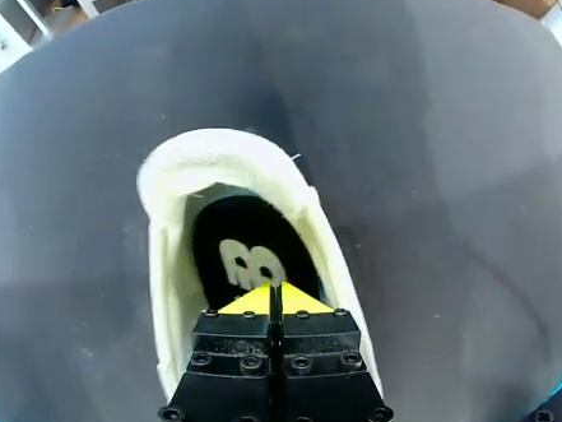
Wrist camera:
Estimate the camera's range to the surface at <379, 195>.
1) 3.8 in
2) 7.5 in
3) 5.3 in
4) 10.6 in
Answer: 2)
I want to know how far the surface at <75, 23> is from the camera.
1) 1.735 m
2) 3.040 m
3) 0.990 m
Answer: 3)
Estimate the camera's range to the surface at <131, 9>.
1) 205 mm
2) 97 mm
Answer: 1)
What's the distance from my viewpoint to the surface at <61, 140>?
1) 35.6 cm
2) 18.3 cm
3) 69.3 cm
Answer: 2)
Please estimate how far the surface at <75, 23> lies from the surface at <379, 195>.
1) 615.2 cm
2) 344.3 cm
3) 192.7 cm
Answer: 3)
